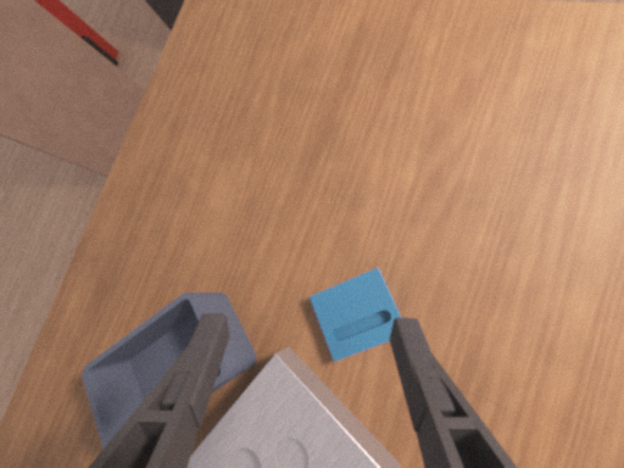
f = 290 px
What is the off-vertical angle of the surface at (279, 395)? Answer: Roughly 90°.
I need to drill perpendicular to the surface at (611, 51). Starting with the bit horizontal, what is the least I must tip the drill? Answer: Roughly 90°.
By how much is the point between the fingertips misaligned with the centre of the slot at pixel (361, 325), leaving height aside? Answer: Roughly 1.6 cm.
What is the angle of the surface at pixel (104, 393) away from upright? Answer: Roughly 0°.
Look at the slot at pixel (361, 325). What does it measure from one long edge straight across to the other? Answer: Roughly 1.1 cm.
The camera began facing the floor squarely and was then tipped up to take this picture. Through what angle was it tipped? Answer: Roughly 19°.
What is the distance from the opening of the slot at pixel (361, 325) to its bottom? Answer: Roughly 0.8 cm.
